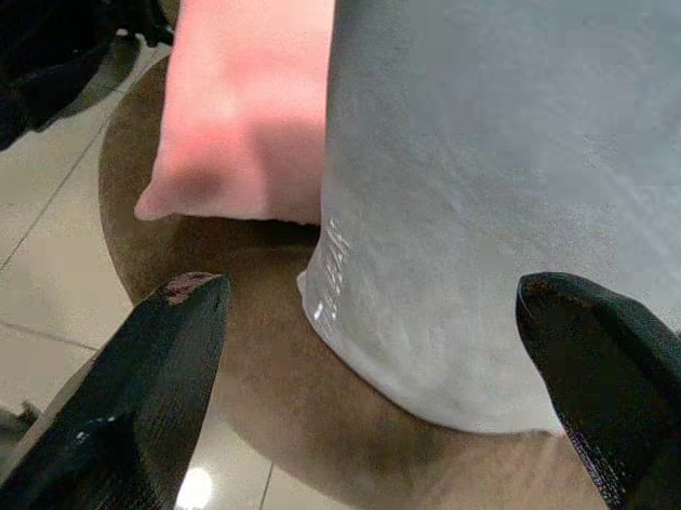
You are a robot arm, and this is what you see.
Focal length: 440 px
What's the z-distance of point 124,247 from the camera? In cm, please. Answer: 43.3 centimeters or so.
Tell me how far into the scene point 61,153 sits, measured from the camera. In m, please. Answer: Roughly 0.873 meters.
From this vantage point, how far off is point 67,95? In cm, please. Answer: It's 91.0 centimeters away.
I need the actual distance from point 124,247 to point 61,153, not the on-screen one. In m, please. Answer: Approximately 0.594 meters.
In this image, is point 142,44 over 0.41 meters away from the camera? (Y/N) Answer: Y
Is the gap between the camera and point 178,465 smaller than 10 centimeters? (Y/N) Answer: Y
